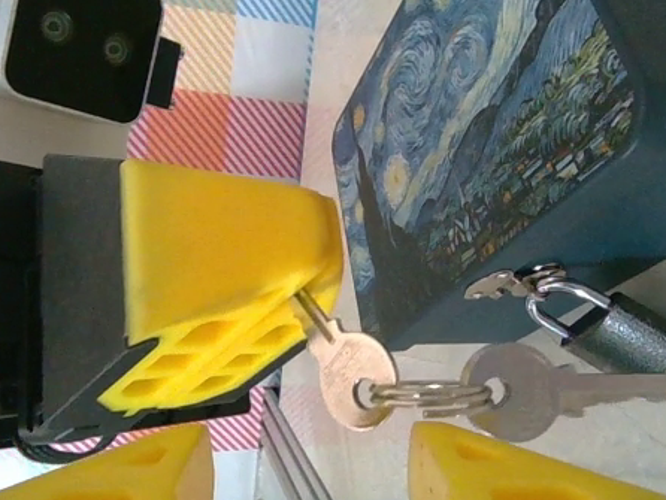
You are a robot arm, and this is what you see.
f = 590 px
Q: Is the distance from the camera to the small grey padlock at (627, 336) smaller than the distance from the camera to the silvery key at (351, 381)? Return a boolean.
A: false
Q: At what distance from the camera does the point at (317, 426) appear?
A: roughly 55.4 cm
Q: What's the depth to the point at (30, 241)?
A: roughly 13.7 cm
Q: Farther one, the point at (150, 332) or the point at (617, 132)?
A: the point at (617, 132)
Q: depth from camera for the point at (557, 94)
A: roughly 16.2 cm
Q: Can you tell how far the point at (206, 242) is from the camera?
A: roughly 10.3 cm
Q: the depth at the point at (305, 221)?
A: roughly 10.7 cm
